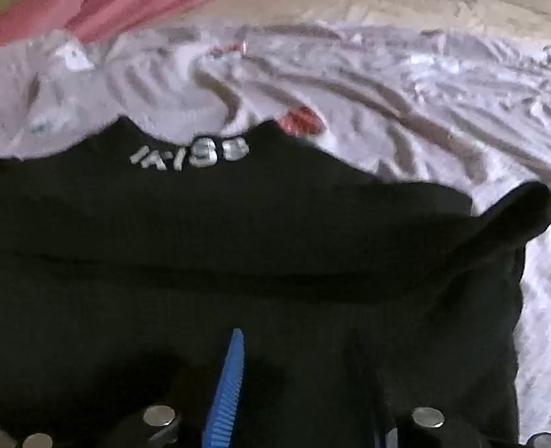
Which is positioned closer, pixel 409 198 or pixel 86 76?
pixel 409 198

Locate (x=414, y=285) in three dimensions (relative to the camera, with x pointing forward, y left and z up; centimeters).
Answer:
(16.7, -6.0, -2.6)

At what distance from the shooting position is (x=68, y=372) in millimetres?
152

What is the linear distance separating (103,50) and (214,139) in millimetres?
509

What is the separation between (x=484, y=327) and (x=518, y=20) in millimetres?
877

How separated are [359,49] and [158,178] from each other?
34.0 cm

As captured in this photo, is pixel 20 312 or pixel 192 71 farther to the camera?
pixel 192 71

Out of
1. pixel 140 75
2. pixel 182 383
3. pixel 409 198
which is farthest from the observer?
pixel 140 75

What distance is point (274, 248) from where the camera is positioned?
0.196 m

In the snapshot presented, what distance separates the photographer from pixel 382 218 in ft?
0.666

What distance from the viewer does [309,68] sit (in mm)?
439

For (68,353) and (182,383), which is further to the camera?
(68,353)

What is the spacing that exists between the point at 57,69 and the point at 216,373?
2.057ft

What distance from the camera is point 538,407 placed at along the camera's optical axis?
0.444ft

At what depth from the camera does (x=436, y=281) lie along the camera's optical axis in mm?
166

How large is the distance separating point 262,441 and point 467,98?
35.9cm

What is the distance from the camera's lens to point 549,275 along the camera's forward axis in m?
0.190

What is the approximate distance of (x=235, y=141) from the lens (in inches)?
11.51

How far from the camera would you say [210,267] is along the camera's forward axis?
7.44 inches

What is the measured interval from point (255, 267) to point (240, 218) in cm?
3.6

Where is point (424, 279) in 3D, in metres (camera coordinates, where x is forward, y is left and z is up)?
(0.168, -0.065, -0.024)

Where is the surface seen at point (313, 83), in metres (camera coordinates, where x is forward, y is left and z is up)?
(0.398, -0.037, 0.143)

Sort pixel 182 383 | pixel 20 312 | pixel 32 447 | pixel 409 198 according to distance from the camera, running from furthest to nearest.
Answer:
pixel 409 198, pixel 20 312, pixel 182 383, pixel 32 447
